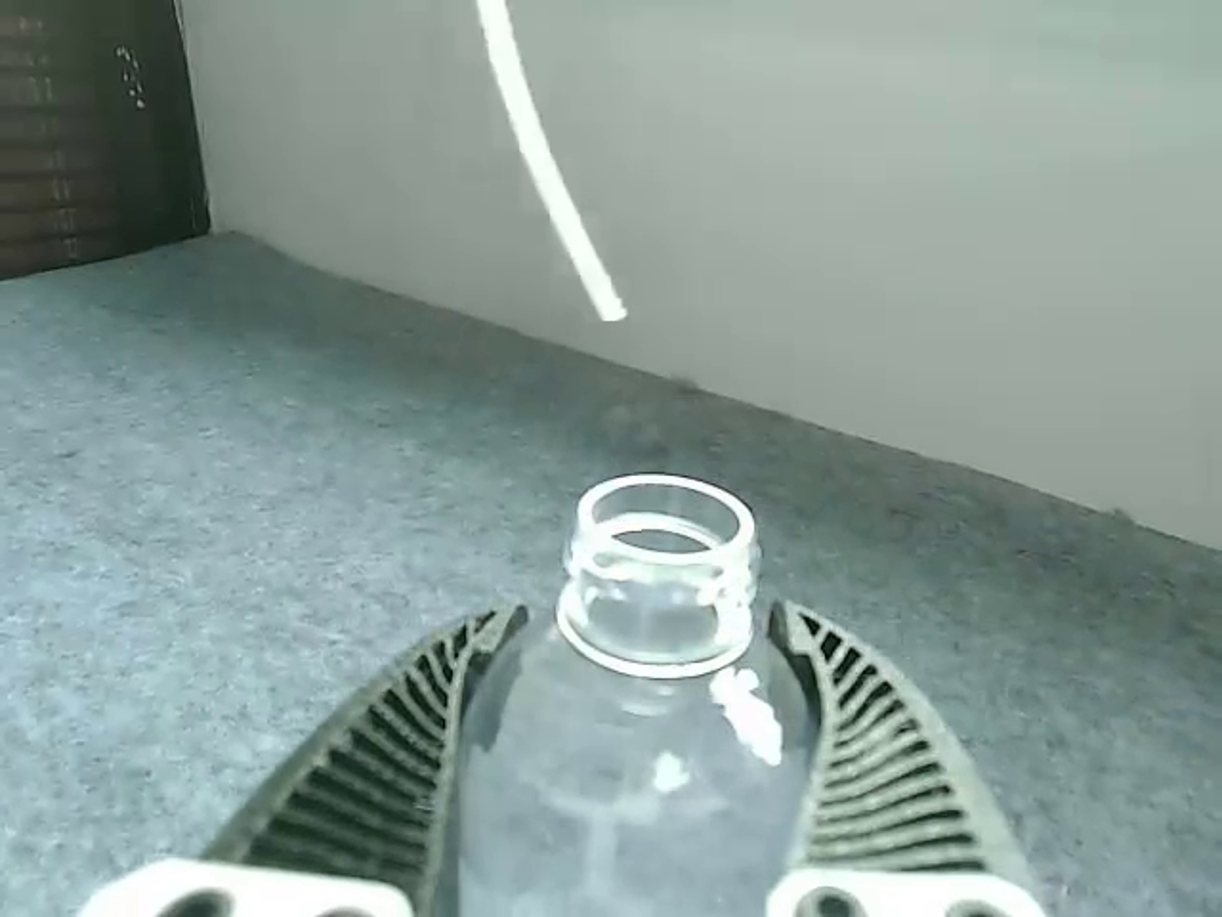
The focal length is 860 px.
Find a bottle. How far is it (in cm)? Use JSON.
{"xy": [638, 736], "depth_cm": 9.7}
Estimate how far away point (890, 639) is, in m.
0.34
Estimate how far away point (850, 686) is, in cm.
10.2
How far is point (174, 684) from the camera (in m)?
0.29
